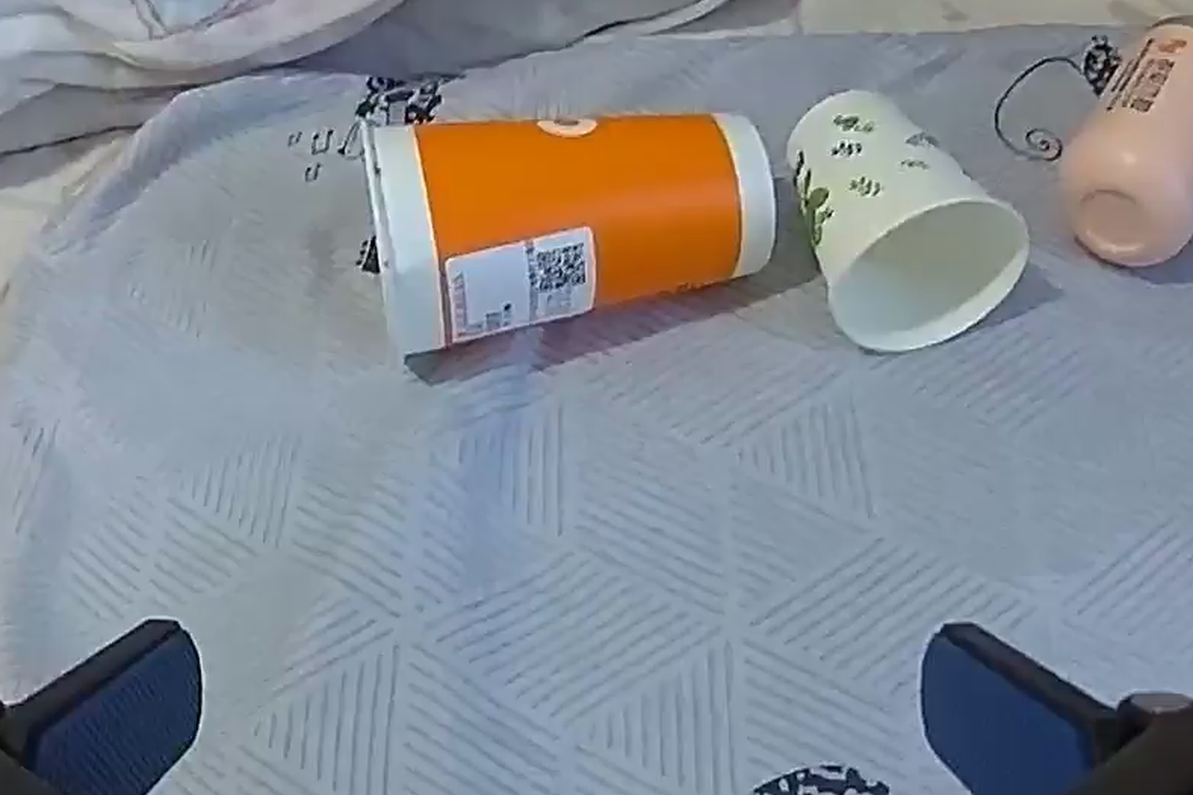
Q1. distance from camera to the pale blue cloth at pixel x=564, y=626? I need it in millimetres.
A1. Maybe 336 mm.

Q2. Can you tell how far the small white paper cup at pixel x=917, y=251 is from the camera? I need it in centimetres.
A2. The camera is 36.2 cm from the small white paper cup at pixel x=917, y=251.

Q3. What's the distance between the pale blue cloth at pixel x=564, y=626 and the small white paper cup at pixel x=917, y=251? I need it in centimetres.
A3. Looks like 16.9 cm.

